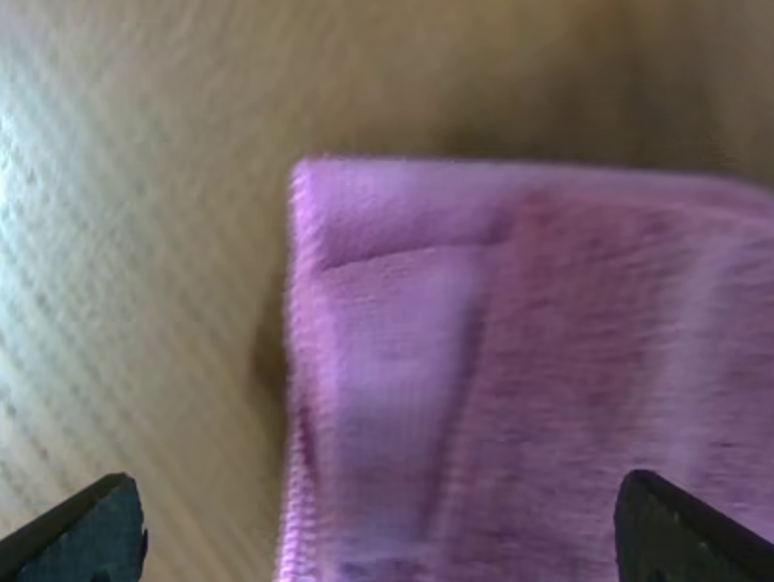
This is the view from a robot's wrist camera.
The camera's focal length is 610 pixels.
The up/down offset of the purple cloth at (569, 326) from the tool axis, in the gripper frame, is 12 mm up.
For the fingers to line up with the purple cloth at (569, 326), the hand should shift 42 mm right.
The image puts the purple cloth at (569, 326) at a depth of 128 mm.
